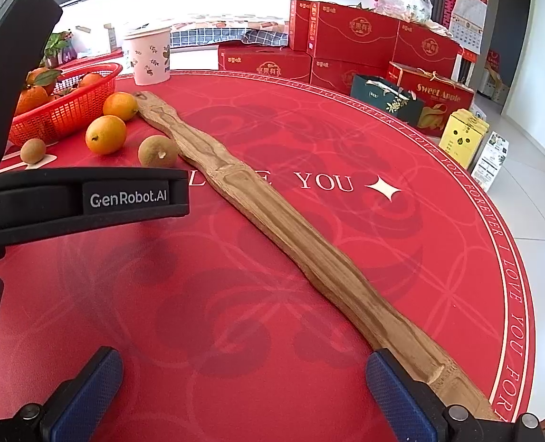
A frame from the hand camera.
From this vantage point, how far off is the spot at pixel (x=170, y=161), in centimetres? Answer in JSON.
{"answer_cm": 19.8}

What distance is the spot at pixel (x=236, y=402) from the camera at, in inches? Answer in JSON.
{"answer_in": 3.7}

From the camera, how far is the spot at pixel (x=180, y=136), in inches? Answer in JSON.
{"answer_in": 8.6}

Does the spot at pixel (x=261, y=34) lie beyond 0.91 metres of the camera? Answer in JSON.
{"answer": true}

